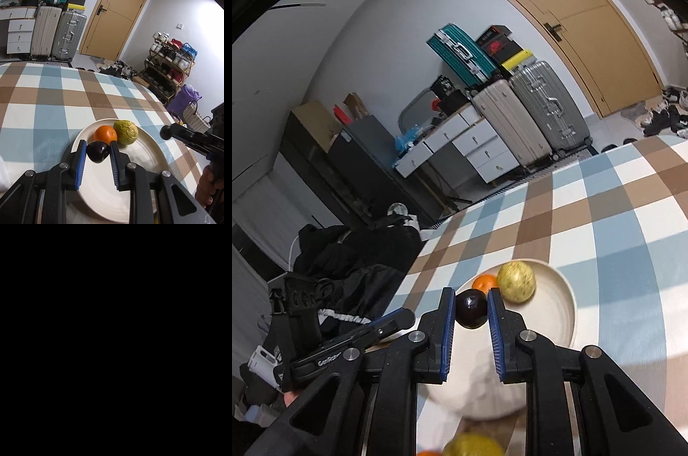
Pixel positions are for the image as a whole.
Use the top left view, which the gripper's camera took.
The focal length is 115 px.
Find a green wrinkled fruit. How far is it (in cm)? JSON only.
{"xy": [126, 132], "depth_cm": 22.1}
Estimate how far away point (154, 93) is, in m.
1.682
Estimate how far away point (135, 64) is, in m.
2.289
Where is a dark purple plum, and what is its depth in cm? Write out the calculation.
Location: (97, 154)
Opposite edges: (89, 158), (105, 142)
Span in the image = √((105 − 89)² + (158 − 142)²) = 23 px
Actual span ≈ 2.4 cm
Distance = focal length × actual span ÷ span in the image = 115 × 2.4 ÷ 23 = 12.0 cm
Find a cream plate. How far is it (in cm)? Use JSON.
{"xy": [146, 159], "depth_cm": 23.8}
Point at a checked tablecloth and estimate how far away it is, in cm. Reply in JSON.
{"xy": [45, 112], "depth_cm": 23.9}
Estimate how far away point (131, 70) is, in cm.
202.8
